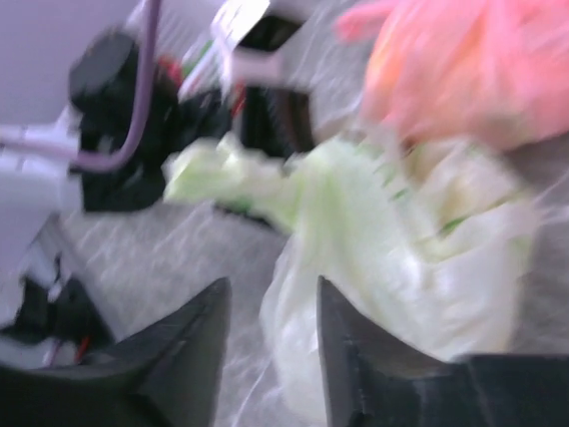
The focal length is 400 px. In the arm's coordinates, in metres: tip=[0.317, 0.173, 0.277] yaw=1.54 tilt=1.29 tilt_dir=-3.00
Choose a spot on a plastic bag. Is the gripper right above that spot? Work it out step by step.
Plastic bag: at (502, 72)
Spot straight below the gripper: (433, 348)
Gap right in the picture ~ 0.099 m
Gap up in the picture ~ 0.187 m
Picture right, in the arm's axes = (cos(yaw), sin(yaw)) = (cos(1.54), sin(1.54)) = (0.031, 1.000)
Picture up, in the arm's axes = (-sin(yaw), cos(yaw)) = (-1.000, 0.031)
Move = gap right * picture right + gap up * picture up = 0.099 * (0.031, 1.000) + 0.187 * (-1.000, 0.031) = (-0.184, 0.105) m
New position = tip + move = (0.317, 0.173) + (-0.184, 0.105) = (0.133, 0.278) m
Length of the move = sqrt((-0.184)**2 + 0.105**2) = 0.212 m
Lined up (within 0.02 m)? 0.212 >= 0.02, so no
